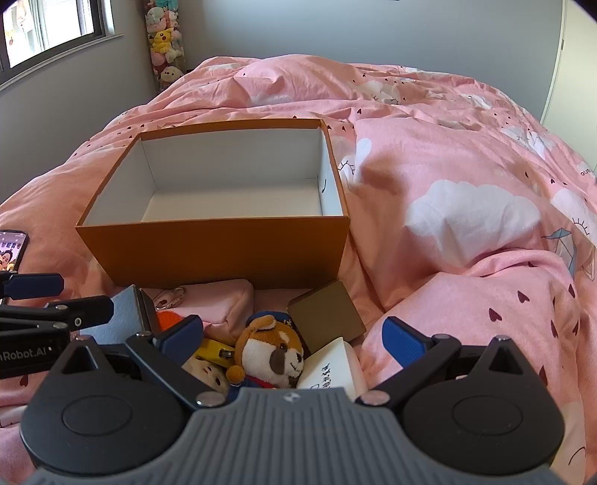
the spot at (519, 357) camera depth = 6.3cm
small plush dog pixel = (271, 354)
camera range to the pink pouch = 26.1cm
